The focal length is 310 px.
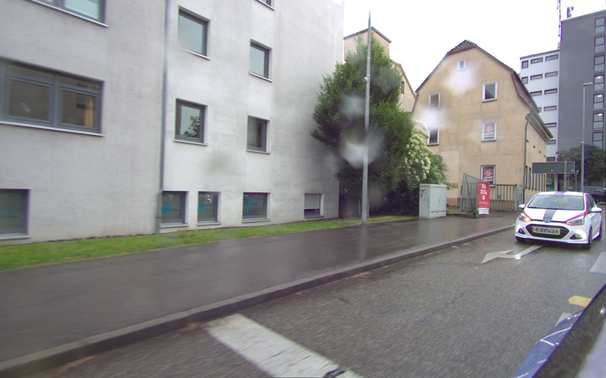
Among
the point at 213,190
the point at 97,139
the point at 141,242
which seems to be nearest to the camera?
the point at 141,242

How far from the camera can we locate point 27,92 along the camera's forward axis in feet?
35.6

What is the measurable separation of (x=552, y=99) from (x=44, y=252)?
2655 inches

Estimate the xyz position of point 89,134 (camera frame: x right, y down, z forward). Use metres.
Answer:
(-5.62, -1.33, 8.39)

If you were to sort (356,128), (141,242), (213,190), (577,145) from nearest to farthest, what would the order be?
1. (141,242)
2. (213,190)
3. (356,128)
4. (577,145)

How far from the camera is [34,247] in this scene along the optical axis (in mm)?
6689

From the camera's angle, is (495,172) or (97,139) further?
(495,172)

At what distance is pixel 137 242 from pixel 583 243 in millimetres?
11324

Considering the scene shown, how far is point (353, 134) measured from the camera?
42.0 ft

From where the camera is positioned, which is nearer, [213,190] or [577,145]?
[213,190]

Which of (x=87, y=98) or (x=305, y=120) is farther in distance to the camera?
(x=305, y=120)

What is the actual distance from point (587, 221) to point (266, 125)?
10.7 m

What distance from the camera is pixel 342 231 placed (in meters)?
9.33

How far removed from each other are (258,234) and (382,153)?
6.78 m

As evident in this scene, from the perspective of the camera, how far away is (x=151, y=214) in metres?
9.63

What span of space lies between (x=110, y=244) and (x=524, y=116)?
2438 centimetres

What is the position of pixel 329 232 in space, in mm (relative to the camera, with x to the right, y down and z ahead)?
(859, 1298, 8924)

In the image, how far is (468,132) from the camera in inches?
913

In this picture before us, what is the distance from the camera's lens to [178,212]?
10.5m

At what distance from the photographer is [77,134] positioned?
8.22m

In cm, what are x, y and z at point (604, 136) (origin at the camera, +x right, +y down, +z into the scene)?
(4649, -721, 4772)

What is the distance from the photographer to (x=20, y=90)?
34.8 feet

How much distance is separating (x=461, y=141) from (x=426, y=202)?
40.2ft
